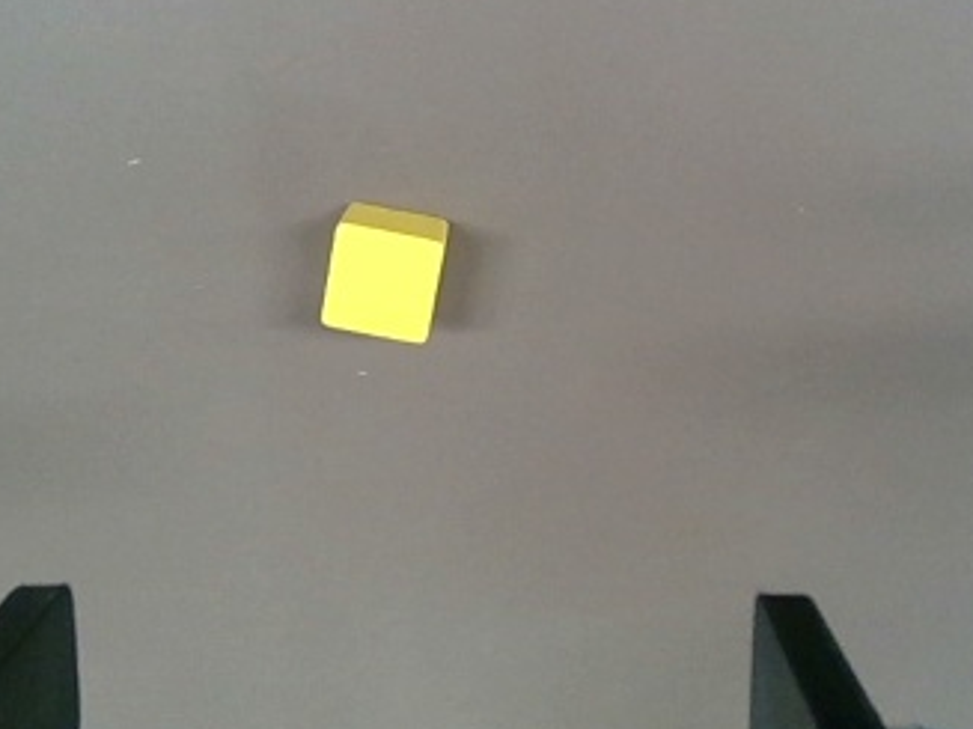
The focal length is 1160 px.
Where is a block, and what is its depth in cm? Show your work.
Location: (385, 275)
Edge pixels: (329, 262), (443, 283)
Span in the image = √((443 - 329)² + (283 - 262)²) = 116 px
True span ≈ 5.2 cm
Depth = focal length · true span / span in the image = 1160 · 5.2 / 116 = 52.0 cm
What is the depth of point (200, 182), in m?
0.565
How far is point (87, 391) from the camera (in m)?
0.586
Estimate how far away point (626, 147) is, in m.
0.561
